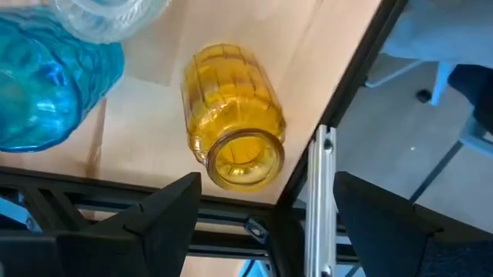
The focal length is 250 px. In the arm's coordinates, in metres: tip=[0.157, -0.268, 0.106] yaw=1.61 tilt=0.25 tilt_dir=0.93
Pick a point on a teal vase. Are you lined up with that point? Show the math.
Teal vase: at (42, 85)
Spot straight below the gripper: (264, 168)
Offset right in the picture ≈ -0.092 m
Offset up in the picture ≈ 0.041 m
Picture right, in the arm's axes = (cos(yaw), sin(yaw)) = (cos(1.61), sin(1.61)) = (-0.039, 0.999)
Picture up, in the arm's axes = (-sin(yaw), cos(yaw)) = (-0.999, -0.039)
Move = offset right × picture right + offset up × picture up = -0.092 × (-0.039, 0.999) + 0.041 × (-0.999, -0.039) = (-0.037, -0.094) m
Target = tip + move = (0.157, -0.268) + (-0.037, -0.094) = (0.120, -0.362) m
Length of the move = √((-0.037)² + (-0.094)²) = 0.101 m
Lined up (within 0.02 m)? 0.101 ≥ 0.02, so no
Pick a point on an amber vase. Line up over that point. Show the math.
Amber vase: at (232, 115)
Spot straight below the gripper: (264, 168)
Offset right in the picture ≈ -0.013 m
Offset up in the picture ≈ 0.024 m
Picture right, in the arm's axes = (cos(yaw), sin(yaw)) = (cos(1.61), sin(1.61)) = (-0.039, 0.999)
Picture up, in the arm's axes = (-sin(yaw), cos(yaw)) = (-0.999, -0.039)
Move = offset right × picture right + offset up × picture up = -0.013 × (-0.039, 0.999) + 0.024 × (-0.999, -0.039) = (-0.023, -0.014) m
Target = tip + move = (0.157, -0.268) + (-0.023, -0.014) = (0.134, -0.282) m
Length of the move = √((-0.023)² + (-0.014)²) = 0.027 m
Lined up to begin with (within 0.02 m)? 0.027 ≥ 0.02, so no
